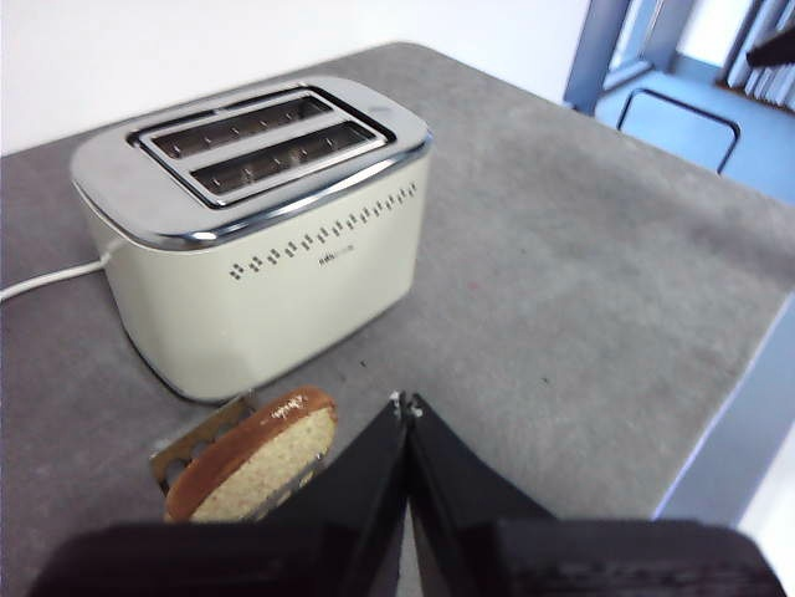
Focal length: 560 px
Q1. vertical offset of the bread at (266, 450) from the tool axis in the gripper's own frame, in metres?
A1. It's 0.099 metres down in the gripper's frame.

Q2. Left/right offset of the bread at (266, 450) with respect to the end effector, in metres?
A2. Just about 0.070 metres to the left.

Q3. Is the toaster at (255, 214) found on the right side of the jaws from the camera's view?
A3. No

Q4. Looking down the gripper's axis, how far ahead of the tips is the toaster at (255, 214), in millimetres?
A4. About 229 millimetres, forward only.

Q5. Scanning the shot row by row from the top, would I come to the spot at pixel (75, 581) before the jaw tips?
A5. No.

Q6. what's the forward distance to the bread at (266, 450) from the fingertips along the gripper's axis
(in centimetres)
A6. Roughly 12.4 centimetres ahead of the tips.

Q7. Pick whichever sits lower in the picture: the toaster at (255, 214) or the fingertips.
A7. The fingertips are lower in the picture.

